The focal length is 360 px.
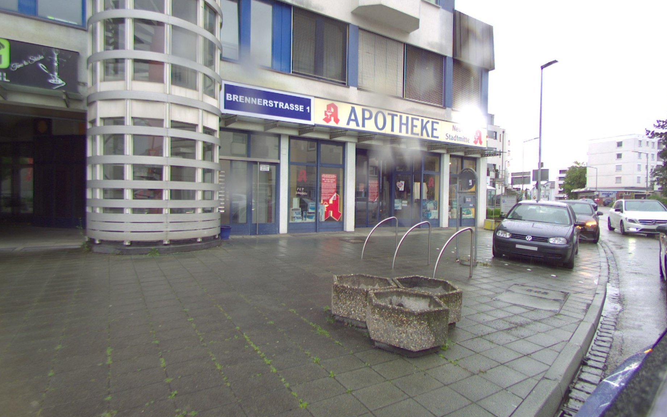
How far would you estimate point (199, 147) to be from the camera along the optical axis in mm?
7914

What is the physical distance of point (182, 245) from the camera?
7.61 m

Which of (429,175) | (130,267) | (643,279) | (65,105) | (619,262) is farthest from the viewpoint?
(429,175)

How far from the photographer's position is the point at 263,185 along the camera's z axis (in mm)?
12551

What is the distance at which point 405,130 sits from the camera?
13581 millimetres

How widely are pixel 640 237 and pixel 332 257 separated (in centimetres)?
1348

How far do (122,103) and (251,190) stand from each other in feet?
14.1

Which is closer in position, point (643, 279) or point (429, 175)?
point (643, 279)

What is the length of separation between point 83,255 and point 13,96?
3.88m

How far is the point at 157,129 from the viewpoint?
7.28 metres

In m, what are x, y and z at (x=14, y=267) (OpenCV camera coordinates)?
(-5.32, 0.95, 5.91)

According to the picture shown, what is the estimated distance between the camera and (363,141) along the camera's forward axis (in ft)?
41.8

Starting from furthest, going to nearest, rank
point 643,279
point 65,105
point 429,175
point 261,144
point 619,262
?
point 429,175 → point 261,144 → point 619,262 → point 65,105 → point 643,279

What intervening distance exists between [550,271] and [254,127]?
8.25m

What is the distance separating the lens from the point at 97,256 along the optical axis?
688 centimetres

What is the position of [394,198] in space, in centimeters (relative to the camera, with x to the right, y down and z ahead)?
(303, -50, 1819)

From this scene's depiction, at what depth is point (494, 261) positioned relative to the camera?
7.93 metres

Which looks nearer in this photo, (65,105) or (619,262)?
(65,105)

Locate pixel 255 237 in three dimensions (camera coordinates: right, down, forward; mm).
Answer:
(-2227, 790, 10169)

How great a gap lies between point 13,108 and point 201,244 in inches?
252

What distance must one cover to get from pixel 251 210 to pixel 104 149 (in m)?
4.04

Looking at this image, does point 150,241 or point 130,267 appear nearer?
point 130,267

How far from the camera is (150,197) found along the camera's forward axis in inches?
329
